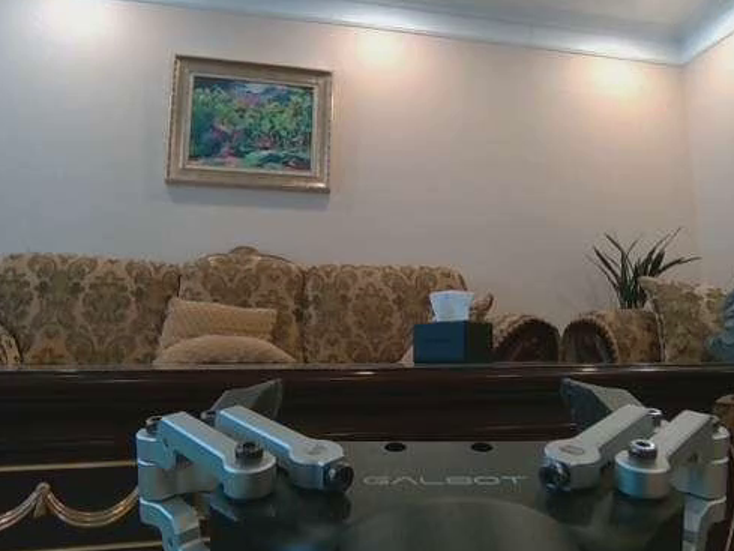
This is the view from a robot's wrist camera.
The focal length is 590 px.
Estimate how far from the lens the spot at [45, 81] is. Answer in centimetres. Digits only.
283.6

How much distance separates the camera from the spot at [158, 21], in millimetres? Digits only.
2982

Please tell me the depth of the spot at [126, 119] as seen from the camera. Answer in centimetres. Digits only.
288.2

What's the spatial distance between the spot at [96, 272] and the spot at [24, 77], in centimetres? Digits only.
110.8

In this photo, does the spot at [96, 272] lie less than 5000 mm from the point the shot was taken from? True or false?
true

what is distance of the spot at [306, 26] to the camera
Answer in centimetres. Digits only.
313.6

